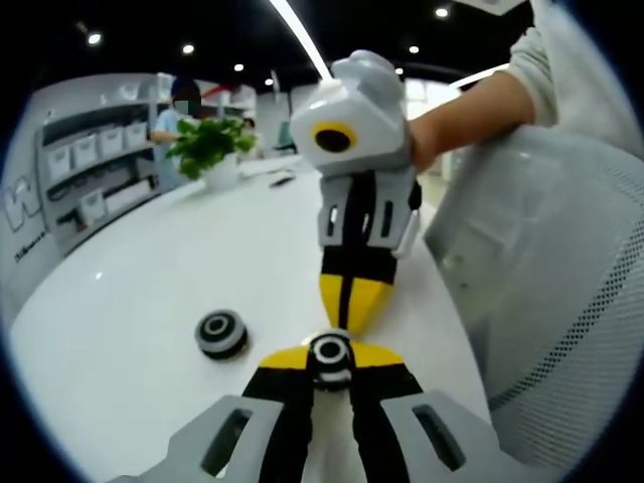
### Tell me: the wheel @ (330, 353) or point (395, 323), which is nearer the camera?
The wheel @ (330, 353), by the look of it.

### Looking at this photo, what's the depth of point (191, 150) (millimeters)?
It's about 579 millimeters away.

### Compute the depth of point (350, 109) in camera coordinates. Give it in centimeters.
It's roughly 10.3 centimeters from the lens.

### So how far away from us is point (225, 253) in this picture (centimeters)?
Somewhere near 28.0 centimeters.

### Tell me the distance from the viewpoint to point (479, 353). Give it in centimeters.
Looks like 13.3 centimeters.

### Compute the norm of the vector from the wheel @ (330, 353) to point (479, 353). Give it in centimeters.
Best guess: 13.1 centimeters.

